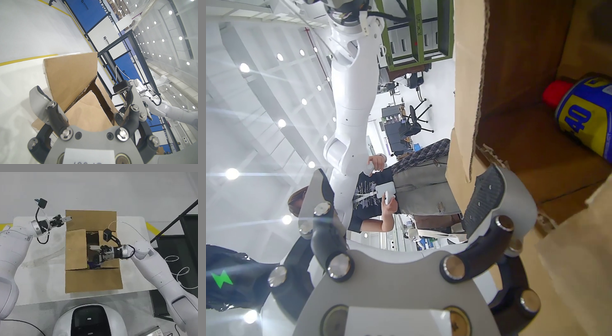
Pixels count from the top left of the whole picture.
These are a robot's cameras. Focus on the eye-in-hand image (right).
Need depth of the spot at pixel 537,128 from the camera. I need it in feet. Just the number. 0.6
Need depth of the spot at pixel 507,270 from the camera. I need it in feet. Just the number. 0.2
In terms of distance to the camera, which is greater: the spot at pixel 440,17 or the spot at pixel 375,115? spot at pixel 375,115
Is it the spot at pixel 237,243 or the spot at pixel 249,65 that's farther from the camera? spot at pixel 249,65
